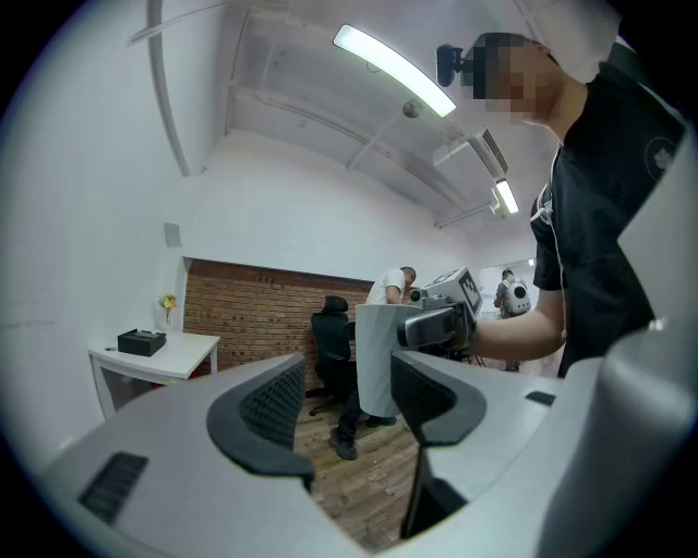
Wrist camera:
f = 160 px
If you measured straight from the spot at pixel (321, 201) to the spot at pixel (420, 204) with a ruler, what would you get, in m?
About 1.952 metres
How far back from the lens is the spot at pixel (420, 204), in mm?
About 2721 millimetres
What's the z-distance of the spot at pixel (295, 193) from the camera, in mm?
About 1595 millimetres
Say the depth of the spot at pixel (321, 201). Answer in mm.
About 1738 millimetres
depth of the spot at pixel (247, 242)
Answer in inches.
About 52.3 inches
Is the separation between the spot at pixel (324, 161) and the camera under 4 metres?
Yes
